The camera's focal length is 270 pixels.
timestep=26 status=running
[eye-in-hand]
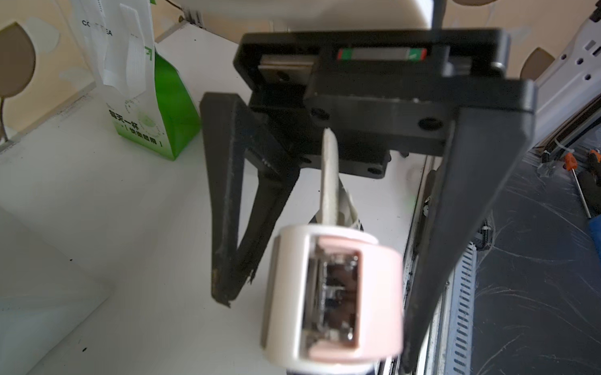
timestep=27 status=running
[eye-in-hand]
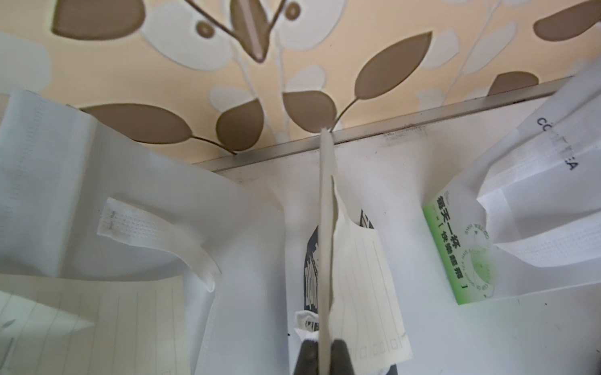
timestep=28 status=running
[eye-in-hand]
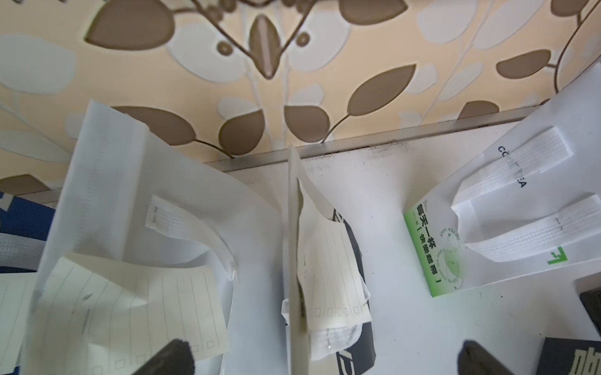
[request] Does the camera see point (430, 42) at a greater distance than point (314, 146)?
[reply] No
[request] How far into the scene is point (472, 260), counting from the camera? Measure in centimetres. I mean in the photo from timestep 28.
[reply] 27.5
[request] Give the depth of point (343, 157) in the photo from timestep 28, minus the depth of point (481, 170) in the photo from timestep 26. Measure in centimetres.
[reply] 37.5
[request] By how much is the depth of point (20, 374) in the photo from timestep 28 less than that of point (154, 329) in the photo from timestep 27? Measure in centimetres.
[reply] 3.7
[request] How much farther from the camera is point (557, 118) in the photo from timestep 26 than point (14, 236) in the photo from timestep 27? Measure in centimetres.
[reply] 18.0
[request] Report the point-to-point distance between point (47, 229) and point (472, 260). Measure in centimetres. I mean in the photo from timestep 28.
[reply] 43.1
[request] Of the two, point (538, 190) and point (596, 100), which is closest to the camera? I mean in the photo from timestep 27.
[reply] point (596, 100)
